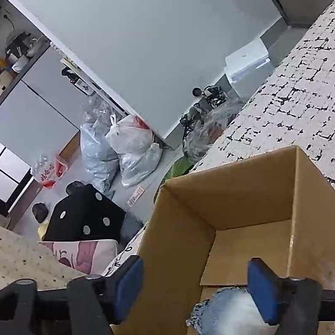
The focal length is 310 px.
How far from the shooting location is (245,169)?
0.844ft

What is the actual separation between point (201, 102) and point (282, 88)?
3.043ft

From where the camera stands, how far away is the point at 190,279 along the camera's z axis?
0.308 meters

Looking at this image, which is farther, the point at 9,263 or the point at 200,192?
the point at 9,263

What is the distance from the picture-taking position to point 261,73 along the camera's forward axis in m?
1.179

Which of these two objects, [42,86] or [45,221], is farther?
[42,86]

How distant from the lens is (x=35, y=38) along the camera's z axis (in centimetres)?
223.0

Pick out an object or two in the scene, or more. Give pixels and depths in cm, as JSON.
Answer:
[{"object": "denim toy", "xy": [206, 314], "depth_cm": 26.2}]

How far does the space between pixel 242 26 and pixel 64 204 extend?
45.76 inches

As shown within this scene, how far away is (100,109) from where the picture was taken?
156.6cm

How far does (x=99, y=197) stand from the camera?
50.83 inches

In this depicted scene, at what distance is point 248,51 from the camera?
1.270 meters

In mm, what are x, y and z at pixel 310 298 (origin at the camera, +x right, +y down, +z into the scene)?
(40, 36, 76)

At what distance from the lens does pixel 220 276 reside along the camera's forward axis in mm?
303

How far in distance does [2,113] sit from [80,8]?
1413 millimetres

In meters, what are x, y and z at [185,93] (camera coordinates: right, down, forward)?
(0.080, -0.337, 1.395)

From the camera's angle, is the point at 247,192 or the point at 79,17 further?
the point at 79,17

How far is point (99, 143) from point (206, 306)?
1333 millimetres
